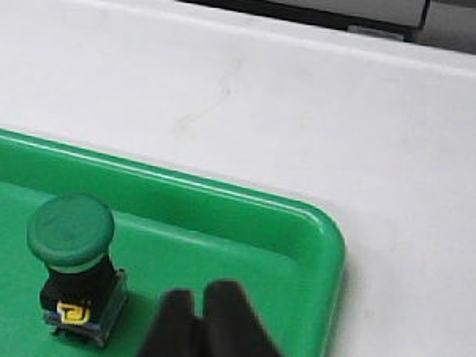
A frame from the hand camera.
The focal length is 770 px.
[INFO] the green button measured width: 3.7cm
